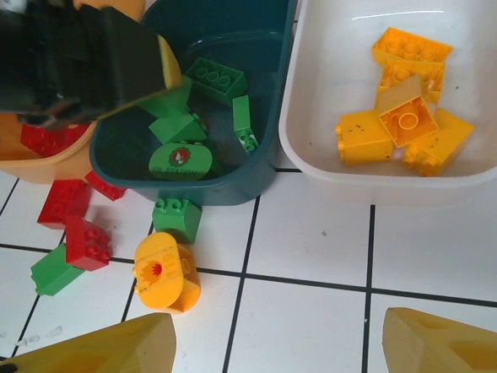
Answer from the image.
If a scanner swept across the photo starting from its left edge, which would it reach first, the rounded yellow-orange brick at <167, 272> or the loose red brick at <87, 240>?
the loose red brick
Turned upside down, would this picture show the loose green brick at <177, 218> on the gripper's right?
yes
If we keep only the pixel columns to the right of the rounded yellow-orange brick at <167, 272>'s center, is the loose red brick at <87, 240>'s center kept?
no
